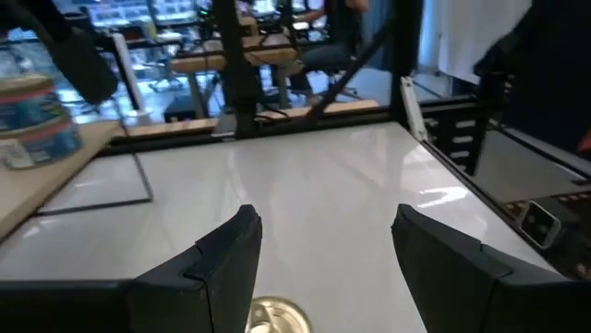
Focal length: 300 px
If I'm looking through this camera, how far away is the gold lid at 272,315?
26.2 cm
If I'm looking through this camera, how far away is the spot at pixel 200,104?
201.5 cm
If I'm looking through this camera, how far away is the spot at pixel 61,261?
40.7 cm
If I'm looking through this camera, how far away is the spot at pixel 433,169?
52.7 cm
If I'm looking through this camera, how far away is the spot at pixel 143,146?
70.3 cm
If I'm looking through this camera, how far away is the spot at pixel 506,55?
66.3 cm
